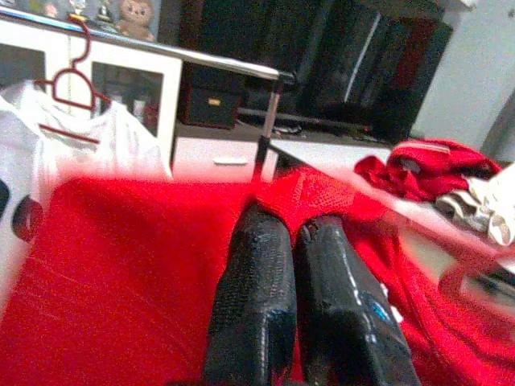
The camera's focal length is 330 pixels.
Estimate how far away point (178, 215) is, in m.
0.10
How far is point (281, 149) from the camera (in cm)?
93.2
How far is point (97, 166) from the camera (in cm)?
58.0
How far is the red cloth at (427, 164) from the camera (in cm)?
83.0
